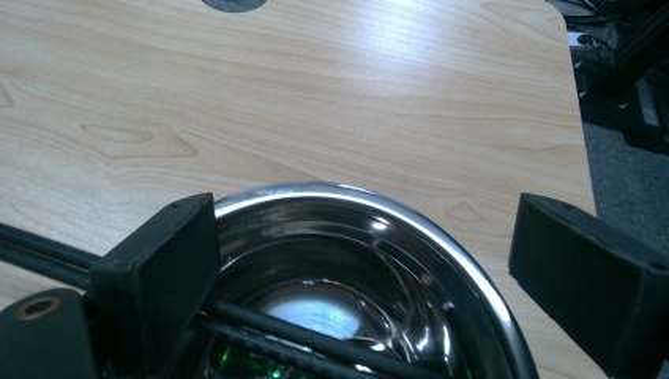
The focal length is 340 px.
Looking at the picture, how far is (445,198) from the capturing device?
18.6 centimetres

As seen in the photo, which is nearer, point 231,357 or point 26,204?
point 231,357

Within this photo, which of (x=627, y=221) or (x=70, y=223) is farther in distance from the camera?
(x=627, y=221)

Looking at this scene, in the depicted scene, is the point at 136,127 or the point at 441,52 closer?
the point at 136,127

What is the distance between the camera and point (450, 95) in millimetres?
220

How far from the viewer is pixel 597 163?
1043 mm

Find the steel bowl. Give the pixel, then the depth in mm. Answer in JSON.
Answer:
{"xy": [371, 277], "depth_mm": 139}

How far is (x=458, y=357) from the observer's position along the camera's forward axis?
0.400ft

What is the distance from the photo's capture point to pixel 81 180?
0.164 meters

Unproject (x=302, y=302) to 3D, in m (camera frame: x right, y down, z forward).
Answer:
(-0.013, 0.047, 0.143)

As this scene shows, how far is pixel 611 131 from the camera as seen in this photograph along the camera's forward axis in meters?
1.106

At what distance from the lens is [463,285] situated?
11.7 cm

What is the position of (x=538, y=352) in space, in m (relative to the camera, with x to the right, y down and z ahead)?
(0.094, 0.075, 0.156)

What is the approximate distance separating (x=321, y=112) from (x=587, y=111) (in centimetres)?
124.7

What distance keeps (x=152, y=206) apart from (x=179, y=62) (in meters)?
0.094

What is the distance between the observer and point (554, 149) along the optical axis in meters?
0.211

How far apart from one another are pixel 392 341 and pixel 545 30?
263 millimetres

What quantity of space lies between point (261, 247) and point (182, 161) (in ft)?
0.250
